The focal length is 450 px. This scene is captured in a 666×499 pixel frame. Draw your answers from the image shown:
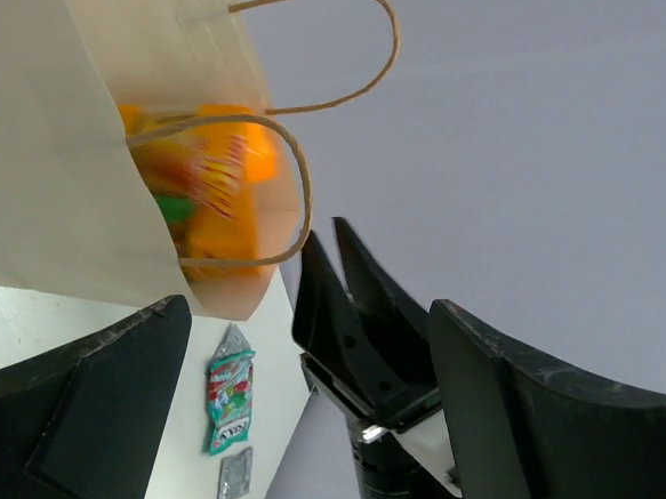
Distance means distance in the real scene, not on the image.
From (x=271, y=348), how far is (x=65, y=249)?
671 mm

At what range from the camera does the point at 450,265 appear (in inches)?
33.92

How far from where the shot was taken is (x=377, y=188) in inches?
32.25

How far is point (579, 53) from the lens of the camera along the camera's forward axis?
60.8 centimetres

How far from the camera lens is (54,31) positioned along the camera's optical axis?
0.222m

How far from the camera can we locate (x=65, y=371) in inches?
3.21

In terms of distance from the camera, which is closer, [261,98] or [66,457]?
[66,457]

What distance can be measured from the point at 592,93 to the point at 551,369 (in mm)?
675

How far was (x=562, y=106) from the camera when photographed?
0.650 m

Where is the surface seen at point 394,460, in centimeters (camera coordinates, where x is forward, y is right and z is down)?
(28.3, 3.9, 13.5)

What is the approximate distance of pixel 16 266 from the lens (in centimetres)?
38.5

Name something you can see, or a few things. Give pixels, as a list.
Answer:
- bag [46, 151]

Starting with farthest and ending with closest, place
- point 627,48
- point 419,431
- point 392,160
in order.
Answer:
1. point 392,160
2. point 627,48
3. point 419,431

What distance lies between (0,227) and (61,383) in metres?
0.351

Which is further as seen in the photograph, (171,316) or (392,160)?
(392,160)

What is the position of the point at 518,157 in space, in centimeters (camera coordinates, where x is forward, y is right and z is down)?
(70.9, 29.0, -14.5)

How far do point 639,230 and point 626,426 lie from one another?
2.637 feet

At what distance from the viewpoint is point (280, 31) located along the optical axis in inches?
28.04
